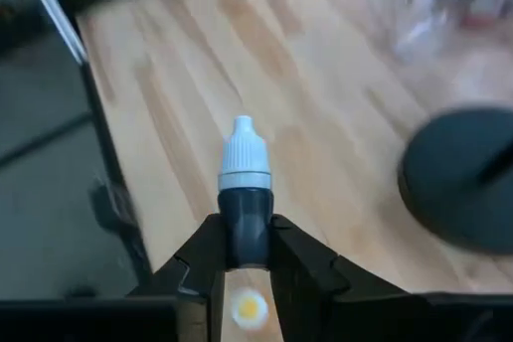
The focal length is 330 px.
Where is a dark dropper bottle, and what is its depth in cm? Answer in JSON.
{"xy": [244, 215], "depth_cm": 9.3}
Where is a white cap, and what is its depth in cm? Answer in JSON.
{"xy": [241, 158], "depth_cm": 9.9}
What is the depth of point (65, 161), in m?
1.58
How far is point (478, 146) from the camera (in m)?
0.31
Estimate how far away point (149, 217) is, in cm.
39.4
